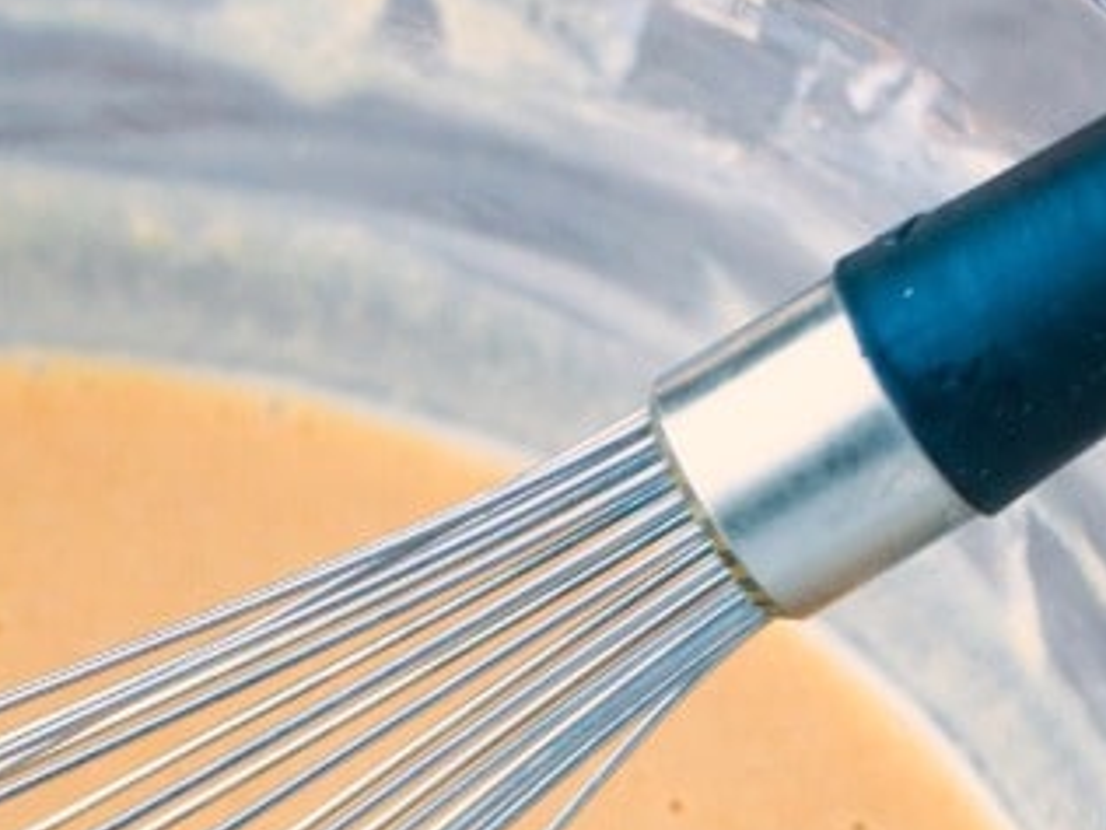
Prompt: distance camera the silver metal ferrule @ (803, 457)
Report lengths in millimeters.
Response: Around 498mm

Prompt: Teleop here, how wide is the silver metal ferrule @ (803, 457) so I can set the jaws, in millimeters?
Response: Around 20mm

